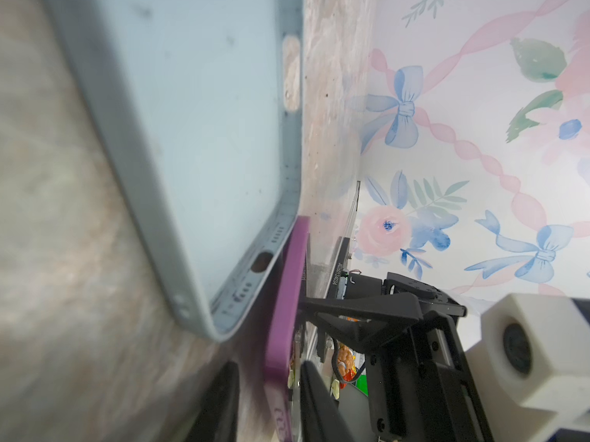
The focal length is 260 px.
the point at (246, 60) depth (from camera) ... 6.7 centimeters
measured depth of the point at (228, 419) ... 6.7 centimeters
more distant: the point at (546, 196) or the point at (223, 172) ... the point at (546, 196)
